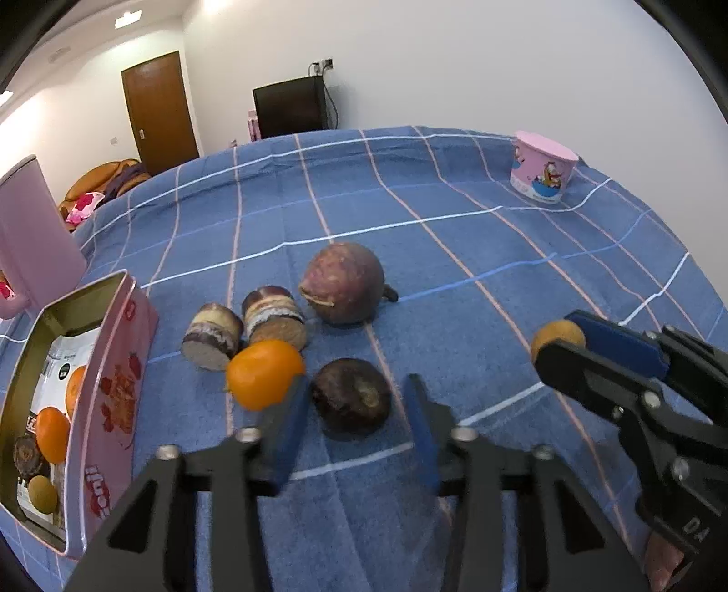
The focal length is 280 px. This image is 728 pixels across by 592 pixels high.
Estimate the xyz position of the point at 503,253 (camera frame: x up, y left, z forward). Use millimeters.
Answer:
(50, -127, 214)

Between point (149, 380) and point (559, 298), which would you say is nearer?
point (149, 380)

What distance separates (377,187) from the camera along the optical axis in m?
0.32

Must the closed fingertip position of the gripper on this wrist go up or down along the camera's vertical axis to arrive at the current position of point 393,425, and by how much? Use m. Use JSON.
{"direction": "down", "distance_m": 0.021}

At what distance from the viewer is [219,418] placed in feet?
0.42

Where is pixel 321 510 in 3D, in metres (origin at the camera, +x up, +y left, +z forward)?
(-0.086, 0.015, 0.098)

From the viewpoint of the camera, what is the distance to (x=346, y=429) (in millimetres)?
110

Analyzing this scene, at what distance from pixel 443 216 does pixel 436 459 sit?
0.810ft

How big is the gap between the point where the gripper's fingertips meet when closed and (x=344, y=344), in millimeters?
35

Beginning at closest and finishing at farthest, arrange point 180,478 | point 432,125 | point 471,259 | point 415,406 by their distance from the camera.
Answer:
point 180,478
point 415,406
point 471,259
point 432,125

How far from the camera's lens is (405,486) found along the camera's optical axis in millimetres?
105

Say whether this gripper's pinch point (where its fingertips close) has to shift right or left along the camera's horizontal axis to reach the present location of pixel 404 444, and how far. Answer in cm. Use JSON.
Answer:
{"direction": "right", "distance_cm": 2.3}

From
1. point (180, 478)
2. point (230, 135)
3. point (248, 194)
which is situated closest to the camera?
point (180, 478)

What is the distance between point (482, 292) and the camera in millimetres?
184

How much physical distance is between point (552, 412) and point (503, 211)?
0.23 metres

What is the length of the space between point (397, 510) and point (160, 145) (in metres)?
4.52

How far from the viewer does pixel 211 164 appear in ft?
1.00

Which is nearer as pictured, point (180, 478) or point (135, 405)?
point (180, 478)

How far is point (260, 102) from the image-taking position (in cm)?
147.7

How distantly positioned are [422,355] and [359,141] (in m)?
0.31

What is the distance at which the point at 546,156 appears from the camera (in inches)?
10.08

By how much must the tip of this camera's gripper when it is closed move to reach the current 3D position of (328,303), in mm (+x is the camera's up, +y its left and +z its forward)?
(39, 14, 15)

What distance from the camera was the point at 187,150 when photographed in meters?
3.06

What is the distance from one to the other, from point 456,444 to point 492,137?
0.47 metres

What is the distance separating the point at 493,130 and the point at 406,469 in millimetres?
1170

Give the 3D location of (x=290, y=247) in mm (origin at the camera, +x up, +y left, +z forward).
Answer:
(55, 57, 233)

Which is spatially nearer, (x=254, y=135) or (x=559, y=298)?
(x=559, y=298)
